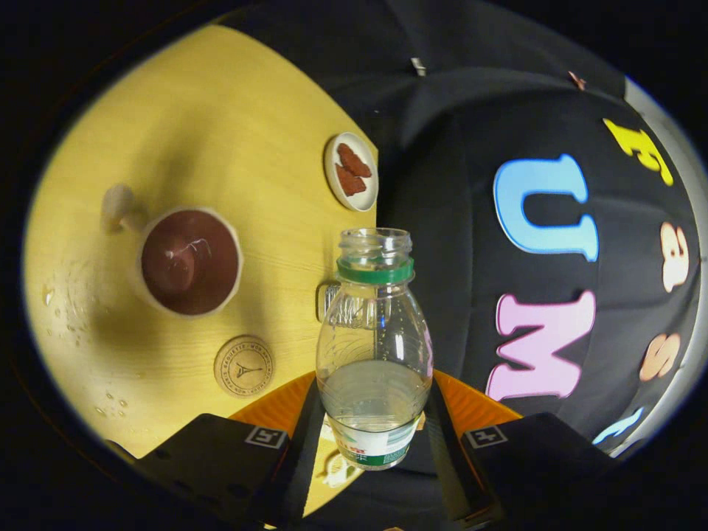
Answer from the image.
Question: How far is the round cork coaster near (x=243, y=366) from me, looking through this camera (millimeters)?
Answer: 264 millimeters

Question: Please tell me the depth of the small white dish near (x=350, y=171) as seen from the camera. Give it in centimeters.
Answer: 51.6 centimeters

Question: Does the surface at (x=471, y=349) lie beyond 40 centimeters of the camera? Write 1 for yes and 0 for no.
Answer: 1

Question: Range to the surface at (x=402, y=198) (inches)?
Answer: 25.9 inches

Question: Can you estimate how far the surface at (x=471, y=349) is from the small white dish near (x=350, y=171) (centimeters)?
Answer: 57.7 centimeters

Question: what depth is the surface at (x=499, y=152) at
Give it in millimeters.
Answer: 520 millimeters

